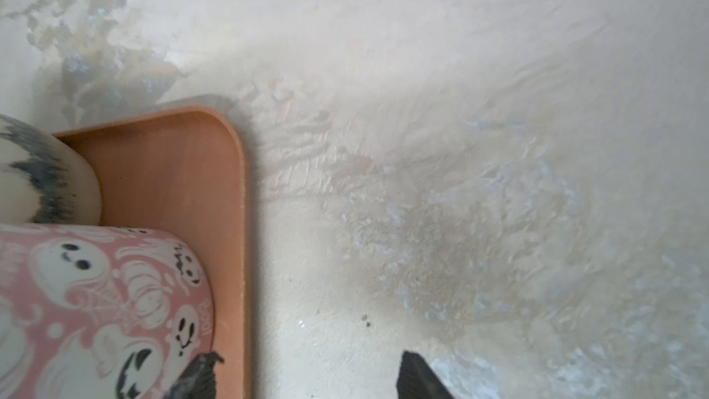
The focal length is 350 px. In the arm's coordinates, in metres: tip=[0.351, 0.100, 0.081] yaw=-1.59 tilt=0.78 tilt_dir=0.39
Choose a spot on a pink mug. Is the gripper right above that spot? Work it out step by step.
Pink mug: pixel (7, 342)
Going straight down, the gripper lands at: (356, 338)
Offset right in the image ≈ -0.069 m
Offset up in the image ≈ 0.011 m
Image right, in the arm's axes = (cos(yaw), sin(yaw)) = (cos(-1.59), sin(-1.59)) = (-0.019, -1.000)
Image up, in the arm's axes = (-sin(yaw), cos(yaw)) = (1.000, -0.019)
Move = offset right × image right + offset up × image up = -0.069 × (-0.019, -1.000) + 0.011 × (1.000, -0.019) = (0.012, 0.069) m
New position = tip + move = (0.351, 0.100) + (0.012, 0.069) = (0.363, 0.169) m
Distance to move = √(0.012² + 0.069²) = 0.070 m
Lined up (within 0.02 m)? 0.070 ≥ 0.02, so no
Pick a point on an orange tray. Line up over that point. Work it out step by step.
Orange tray: pixel (169, 160)
Going straight down, the gripper lands at: (356, 338)
Offset right in the image ≈ -0.101 m
Offset up in the image ≈ 0.083 m
Image right, in the arm's axes = (cos(yaw), sin(yaw)) = (cos(-1.59), sin(-1.59)) = (-0.019, -1.000)
Image up, in the arm's axes = (-sin(yaw), cos(yaw)) = (1.000, -0.019)
Move = offset right × image right + offset up × image up = -0.101 × (-0.019, -1.000) + 0.083 × (1.000, -0.019) = (0.085, 0.099) m
New position = tip + move = (0.351, 0.100) + (0.085, 0.099) = (0.436, 0.199) m
Distance to move = √(0.085² + 0.099²) = 0.130 m
Lined up already (within 0.02 m)? 0.130 ≥ 0.02, so no
